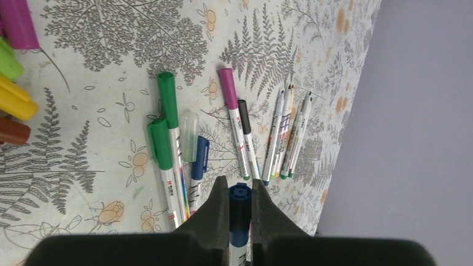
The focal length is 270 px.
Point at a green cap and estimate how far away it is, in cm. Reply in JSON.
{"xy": [164, 77], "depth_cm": 19.3}
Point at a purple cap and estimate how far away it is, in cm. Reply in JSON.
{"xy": [226, 72], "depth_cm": 24.3}
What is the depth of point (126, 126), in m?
0.185
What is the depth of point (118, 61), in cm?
16.9
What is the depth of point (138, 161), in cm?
20.1
